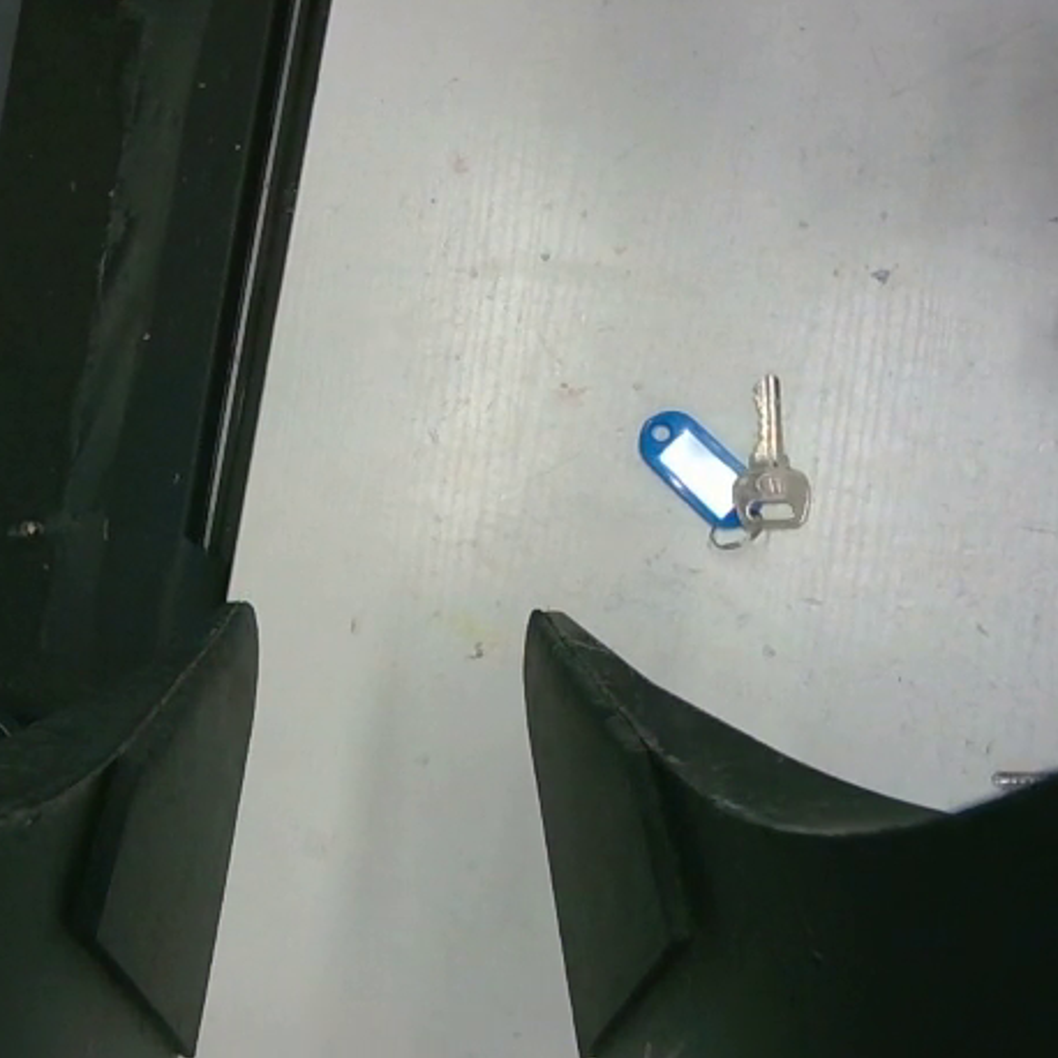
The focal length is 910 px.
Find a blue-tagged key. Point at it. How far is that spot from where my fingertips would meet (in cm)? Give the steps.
Where the fingertips would meet: pixel (388, 633), depth ≈ 14.9 cm
Blue-tagged key: pixel (691, 463), depth ≈ 31.7 cm
Ahead = object depth - fingertip depth = 31.7 - 14.9 = 16.8 cm
Right of the fingertips ≈ 10.2 cm
Down from the fingertips ≈ -3.8 cm
Distance = √(ahead² + right² + down²) = √(16.8² + 10.2² + (-3.8)²) = 20.0 cm
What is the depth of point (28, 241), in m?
0.413
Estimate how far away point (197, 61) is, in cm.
39.1
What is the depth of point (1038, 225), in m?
0.289
